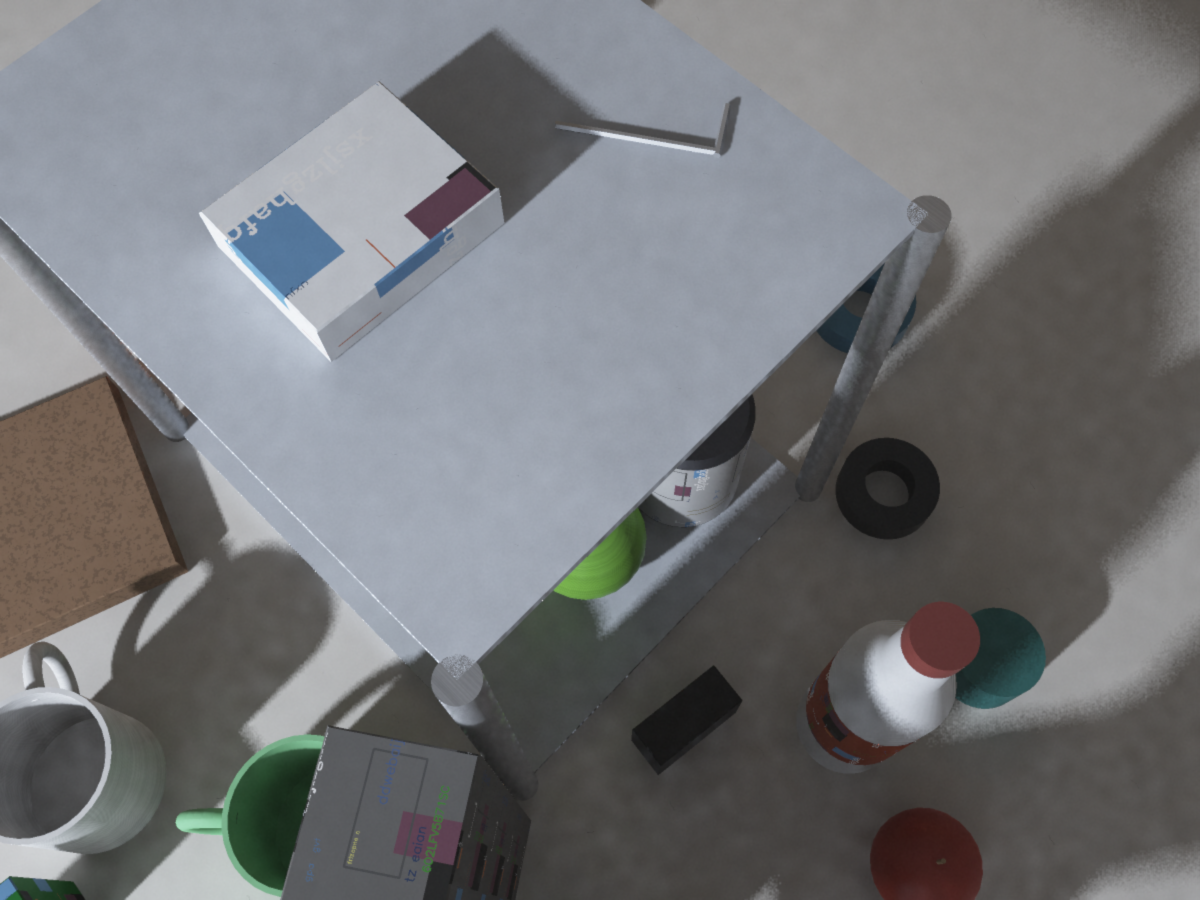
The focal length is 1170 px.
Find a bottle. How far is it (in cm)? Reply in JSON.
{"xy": [886, 688], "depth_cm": 55.0}
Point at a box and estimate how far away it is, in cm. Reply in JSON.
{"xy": [685, 719], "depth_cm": 67.2}
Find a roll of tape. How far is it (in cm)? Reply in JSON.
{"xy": [898, 464], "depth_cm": 76.0}
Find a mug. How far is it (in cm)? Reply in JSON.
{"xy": [71, 765], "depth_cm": 70.5}
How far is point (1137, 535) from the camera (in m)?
0.757
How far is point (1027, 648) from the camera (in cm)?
68.9
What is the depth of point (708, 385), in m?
0.446
